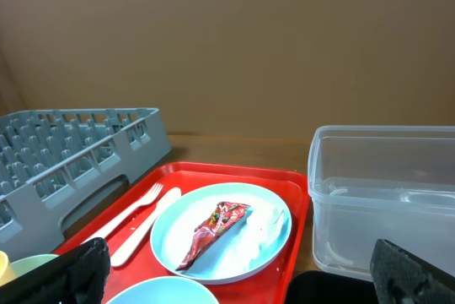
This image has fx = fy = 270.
If I wanted my jaws lined up with the plate near [217, 268], how far would I slide sideways, in mm? Roughly is fine. Tell me briefly. Answer: Something like 27 mm to the left.
Up-down offset from the TCP line to the plate near [217, 268], per the wrist camera, in mm? Roughly is fine. Tell me briefly. Answer: Just 181 mm down.
Give me the range from the camera to the plate near [217, 268]. I need it in mm. Roughly is fine. Answer in a sentence. Answer: It's about 313 mm away.
